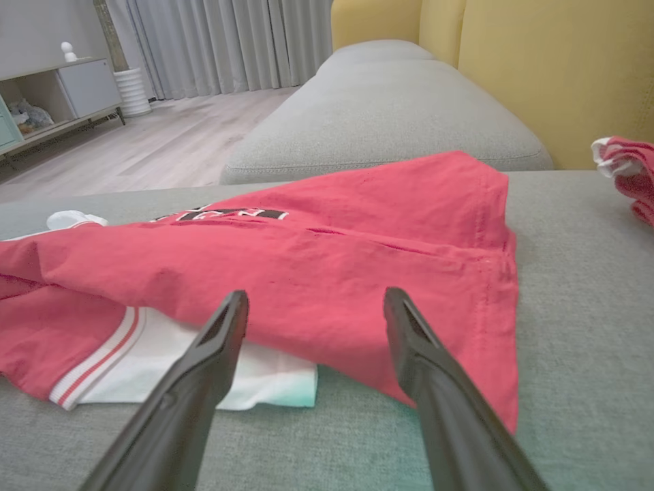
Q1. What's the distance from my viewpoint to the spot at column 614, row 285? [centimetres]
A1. 19.0 centimetres

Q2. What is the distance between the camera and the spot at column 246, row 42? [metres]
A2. 3.285 metres

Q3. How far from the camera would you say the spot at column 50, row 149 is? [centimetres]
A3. 231.5 centimetres

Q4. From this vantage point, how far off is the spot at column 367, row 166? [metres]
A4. 0.531 metres

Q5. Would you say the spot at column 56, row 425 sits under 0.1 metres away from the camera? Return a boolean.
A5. false

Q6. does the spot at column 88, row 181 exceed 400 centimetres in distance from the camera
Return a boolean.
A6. false

